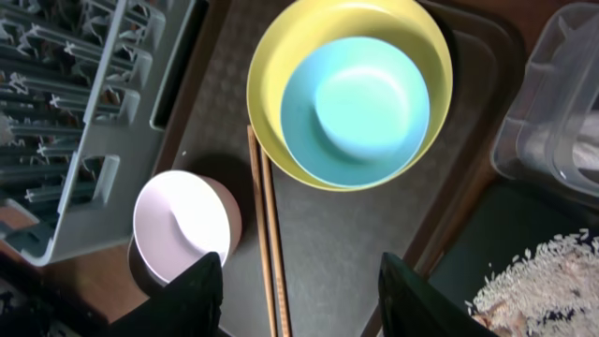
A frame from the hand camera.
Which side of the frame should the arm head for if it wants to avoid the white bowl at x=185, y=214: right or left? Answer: right
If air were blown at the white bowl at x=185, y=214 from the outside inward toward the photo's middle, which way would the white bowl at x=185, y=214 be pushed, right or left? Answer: right
